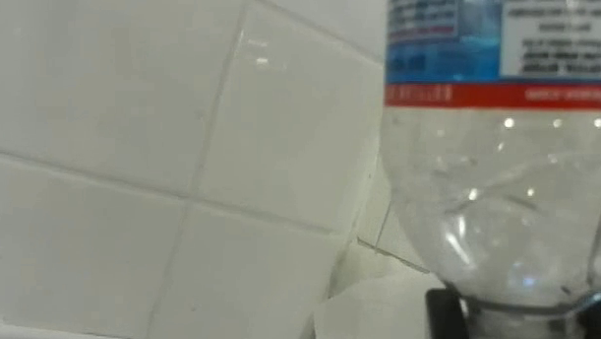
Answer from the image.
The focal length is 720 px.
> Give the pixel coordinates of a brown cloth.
Not in the image.
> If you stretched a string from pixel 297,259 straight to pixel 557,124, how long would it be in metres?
0.306 metres.
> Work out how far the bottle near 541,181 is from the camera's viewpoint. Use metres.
0.134 metres.
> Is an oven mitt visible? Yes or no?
No.
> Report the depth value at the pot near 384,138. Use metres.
Not in frame.
